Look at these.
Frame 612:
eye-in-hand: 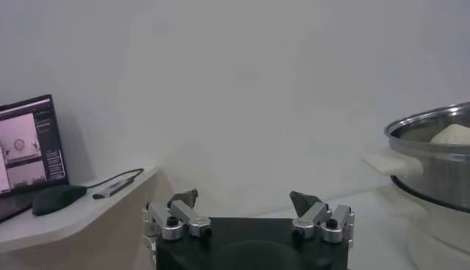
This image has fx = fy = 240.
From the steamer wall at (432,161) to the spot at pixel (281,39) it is 0.448 meters.
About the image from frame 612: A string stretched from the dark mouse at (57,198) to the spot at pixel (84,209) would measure 0.086 meters.
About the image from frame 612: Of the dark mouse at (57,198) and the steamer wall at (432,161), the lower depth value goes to the steamer wall.
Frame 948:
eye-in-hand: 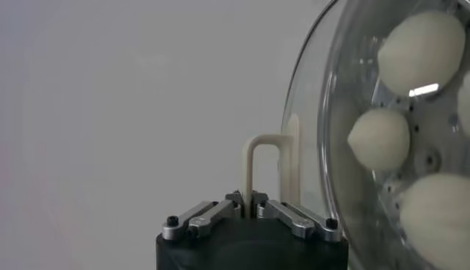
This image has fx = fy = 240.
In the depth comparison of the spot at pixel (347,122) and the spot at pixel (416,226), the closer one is the spot at pixel (416,226).
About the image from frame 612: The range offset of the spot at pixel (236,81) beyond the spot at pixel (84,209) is 0.217 meters.
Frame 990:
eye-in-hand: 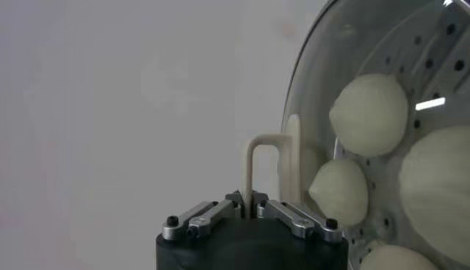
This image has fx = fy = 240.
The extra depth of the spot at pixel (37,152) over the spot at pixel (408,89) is 0.268 meters.
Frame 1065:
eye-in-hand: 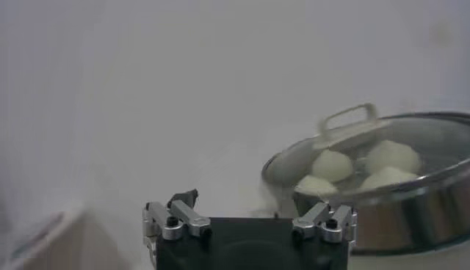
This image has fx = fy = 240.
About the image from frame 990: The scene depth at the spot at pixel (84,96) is 0.496 meters.
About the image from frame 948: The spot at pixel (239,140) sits 0.519 meters from the camera.
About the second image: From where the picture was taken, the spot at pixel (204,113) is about 0.523 meters away.
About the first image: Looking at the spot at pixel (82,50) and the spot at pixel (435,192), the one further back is the spot at pixel (82,50).
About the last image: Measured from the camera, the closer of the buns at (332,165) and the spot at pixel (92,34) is the buns at (332,165).
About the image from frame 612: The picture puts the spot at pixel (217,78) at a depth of 0.640 meters.
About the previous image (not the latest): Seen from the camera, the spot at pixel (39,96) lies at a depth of 0.488 meters.
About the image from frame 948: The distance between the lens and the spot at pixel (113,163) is 0.507 meters.
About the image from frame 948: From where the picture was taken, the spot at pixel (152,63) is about 0.519 meters away.
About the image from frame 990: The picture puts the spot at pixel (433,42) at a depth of 0.189 meters.
